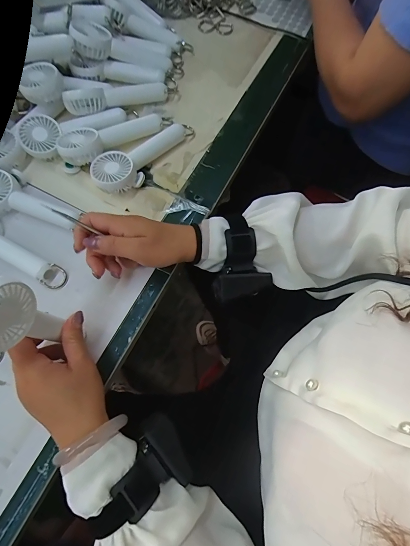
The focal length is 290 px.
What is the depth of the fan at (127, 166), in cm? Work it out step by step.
Edge pixels: (90, 175), (188, 134)
Actual size ≈ 14.8 cm
Size in the image = √((188 − 90)² + (175 − 134)²) = 106 px
Distance = focal length × actual size / size in the image = 290 × 14.8 / 106 = 40.5 cm
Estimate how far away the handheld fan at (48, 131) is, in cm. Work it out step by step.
Edge pixels: (17, 128), (125, 119)
Actual size ≈ 15.4 cm
Size in the image = √((125 − 17)² + (128 − 119)²) = 108 px
Distance = focal length × actual size / size in the image = 290 × 15.4 / 108 = 41.4 cm
